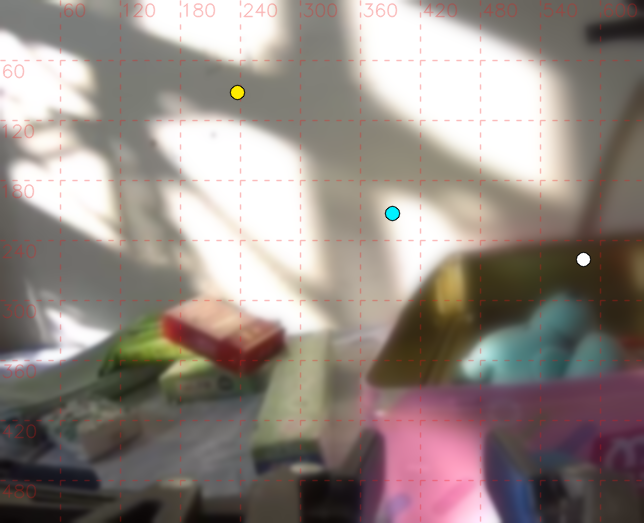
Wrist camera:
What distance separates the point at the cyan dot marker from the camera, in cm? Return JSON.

{"result_cm": 57.3}

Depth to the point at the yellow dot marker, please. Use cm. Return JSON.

{"result_cm": 59.4}

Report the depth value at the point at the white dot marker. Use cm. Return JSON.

{"result_cm": 49.1}

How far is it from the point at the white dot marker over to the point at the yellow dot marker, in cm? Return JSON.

{"result_cm": 37.8}

